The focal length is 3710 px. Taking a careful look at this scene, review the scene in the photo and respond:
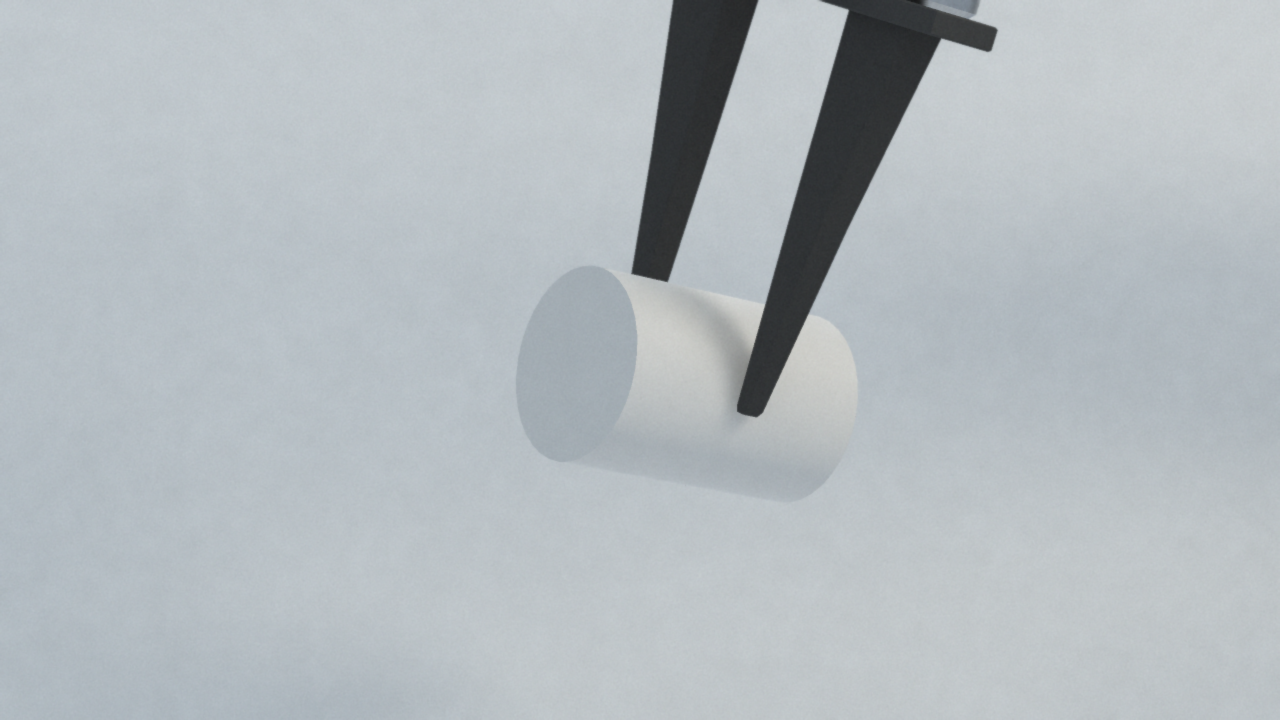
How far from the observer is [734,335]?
887mm

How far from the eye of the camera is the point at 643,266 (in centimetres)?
92.1

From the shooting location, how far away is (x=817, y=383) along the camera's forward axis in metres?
0.899

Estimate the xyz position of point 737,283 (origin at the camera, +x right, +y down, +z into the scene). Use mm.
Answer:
(30, -23, 1125)

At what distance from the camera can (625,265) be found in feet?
3.717

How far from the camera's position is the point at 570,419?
2.893 ft

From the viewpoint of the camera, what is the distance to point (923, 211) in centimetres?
115.6

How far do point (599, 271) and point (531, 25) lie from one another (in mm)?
379

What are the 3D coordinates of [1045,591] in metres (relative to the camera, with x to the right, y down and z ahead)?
(0.110, 0.063, 1.005)

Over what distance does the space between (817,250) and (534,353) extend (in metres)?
0.076

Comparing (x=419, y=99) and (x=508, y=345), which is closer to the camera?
(x=508, y=345)

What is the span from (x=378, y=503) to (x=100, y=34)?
0.914ft

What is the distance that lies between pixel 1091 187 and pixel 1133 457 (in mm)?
140

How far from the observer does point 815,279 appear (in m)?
0.874

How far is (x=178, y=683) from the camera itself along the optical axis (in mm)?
976

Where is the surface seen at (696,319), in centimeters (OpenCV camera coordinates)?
(1.3, -1.0, 88.2)

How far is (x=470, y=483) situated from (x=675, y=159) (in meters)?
0.164

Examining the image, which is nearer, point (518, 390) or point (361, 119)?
point (518, 390)

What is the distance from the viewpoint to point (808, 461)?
90.3 cm

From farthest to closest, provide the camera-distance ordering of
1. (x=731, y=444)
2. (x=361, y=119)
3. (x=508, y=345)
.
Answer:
(x=361, y=119) > (x=508, y=345) > (x=731, y=444)

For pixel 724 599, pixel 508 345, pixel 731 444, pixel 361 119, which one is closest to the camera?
pixel 731 444

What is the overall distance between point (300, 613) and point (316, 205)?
0.200 meters

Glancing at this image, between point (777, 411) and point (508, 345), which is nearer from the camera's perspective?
point (777, 411)
